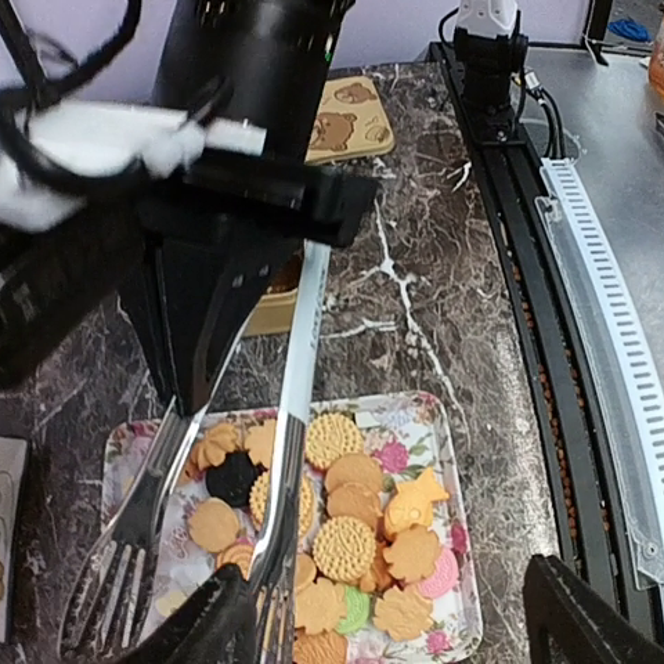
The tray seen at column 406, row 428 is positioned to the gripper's right.
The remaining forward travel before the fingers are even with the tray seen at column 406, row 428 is 25.3 centimeters.
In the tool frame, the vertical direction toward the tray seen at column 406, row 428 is down.
